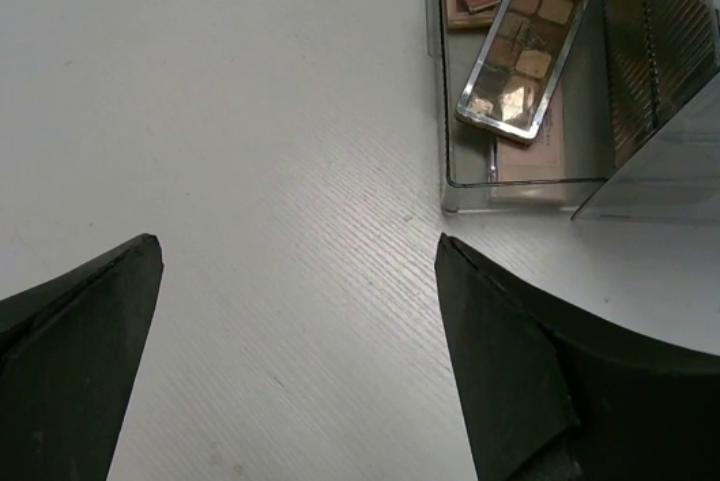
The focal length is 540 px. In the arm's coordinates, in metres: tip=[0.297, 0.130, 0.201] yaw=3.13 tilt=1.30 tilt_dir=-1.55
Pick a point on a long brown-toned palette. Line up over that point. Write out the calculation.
Long brown-toned palette: at (520, 61)
Spot straight below the gripper: (347, 342)
Gap right in the picture: about 0.114 m
Gap up in the picture: about 0.165 m
Picture right, in the arm's axes = (cos(yaw), sin(yaw)) = (cos(3.13), sin(3.13)) = (-1.000, 0.012)
Picture up, in the arm's axes = (-sin(yaw), cos(yaw)) = (-0.012, -1.000)
Move = gap right * picture right + gap up * picture up = 0.114 * (-1.000, 0.012) + 0.165 * (-0.012, -1.000) = (-0.116, -0.164) m
Goal = tip + move = (0.297, 0.130) + (-0.116, -0.164) = (0.181, -0.034) m
Length of the move = sqrt((-0.116)^2 + (-0.164)^2) = 0.201 m
Already lined up (within 0.02 m)? 0.201 >= 0.02, so no
